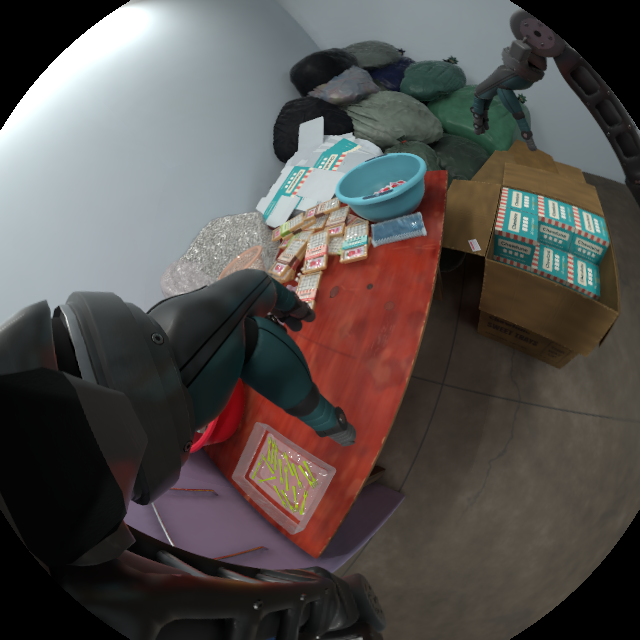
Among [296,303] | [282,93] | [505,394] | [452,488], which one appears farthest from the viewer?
[282,93]

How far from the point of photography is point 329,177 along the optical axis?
0.725 meters

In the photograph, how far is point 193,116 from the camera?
0.598 m

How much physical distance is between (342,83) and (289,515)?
1.729m

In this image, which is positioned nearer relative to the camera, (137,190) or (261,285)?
(261,285)

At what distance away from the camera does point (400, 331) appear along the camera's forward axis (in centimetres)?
39.8

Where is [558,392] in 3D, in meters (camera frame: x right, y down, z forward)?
(1.069, 0.325, 0.551)

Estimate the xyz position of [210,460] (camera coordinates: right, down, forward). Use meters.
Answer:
(-0.302, 0.388, 0.482)

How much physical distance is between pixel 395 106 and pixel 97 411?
1360 millimetres

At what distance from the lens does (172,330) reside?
0.056 m

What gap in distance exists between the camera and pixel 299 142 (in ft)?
2.793

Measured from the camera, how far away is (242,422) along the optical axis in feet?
1.607

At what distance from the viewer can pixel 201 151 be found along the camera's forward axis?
27.49 inches

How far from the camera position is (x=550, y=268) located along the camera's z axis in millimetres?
489

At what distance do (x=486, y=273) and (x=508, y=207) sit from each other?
1.071 feet

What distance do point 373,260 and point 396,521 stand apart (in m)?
1.093

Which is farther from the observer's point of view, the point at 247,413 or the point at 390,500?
the point at 390,500

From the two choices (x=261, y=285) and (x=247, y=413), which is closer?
(x=261, y=285)

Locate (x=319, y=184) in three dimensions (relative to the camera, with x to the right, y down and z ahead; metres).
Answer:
(-0.002, -0.515, 0.745)

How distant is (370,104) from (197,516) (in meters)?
1.652

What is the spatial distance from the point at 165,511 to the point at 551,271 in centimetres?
123.4

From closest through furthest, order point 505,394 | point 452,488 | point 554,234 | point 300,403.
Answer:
point 300,403, point 554,234, point 452,488, point 505,394

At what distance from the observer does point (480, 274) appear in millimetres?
1033
